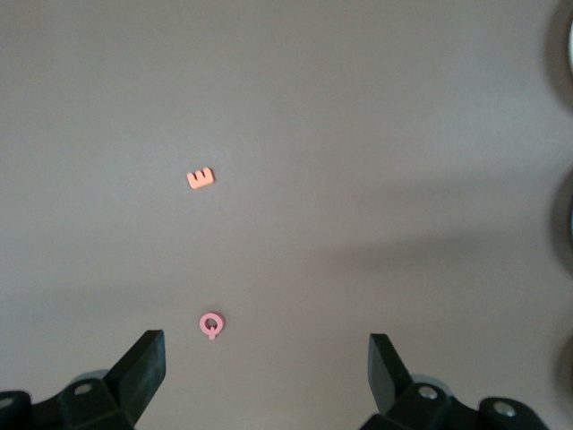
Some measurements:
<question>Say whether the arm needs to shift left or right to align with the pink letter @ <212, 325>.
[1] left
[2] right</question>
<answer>1</answer>
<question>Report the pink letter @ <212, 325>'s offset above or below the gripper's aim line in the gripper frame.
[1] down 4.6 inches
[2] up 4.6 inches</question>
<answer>1</answer>
